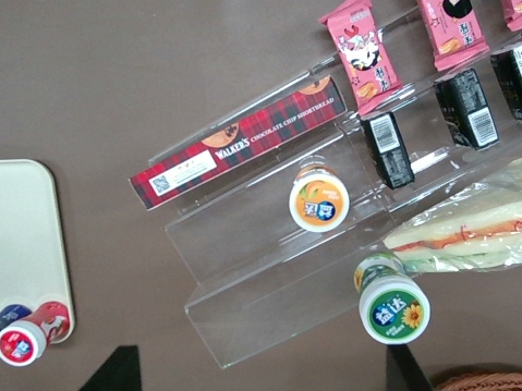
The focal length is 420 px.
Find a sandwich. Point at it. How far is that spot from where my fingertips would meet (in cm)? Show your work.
Where the fingertips would meet: at (267, 348), depth ≈ 15.5 cm
Sandwich: at (496, 224), depth ≈ 31.5 cm
Forward = object depth - fingertip depth = 31.5 - 15.5 = 16.0 cm
Right of the fingertips ≈ 16.2 cm
Down from the fingertips ≈ -3.8 cm
Distance = sqrt(forward^2 + right^2 + down^2) = sqrt(16.0^2 + 16.2^2 + (-3.8)^2) = 23.1 cm
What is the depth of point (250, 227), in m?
0.565
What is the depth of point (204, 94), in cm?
53.5
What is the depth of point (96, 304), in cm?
59.9
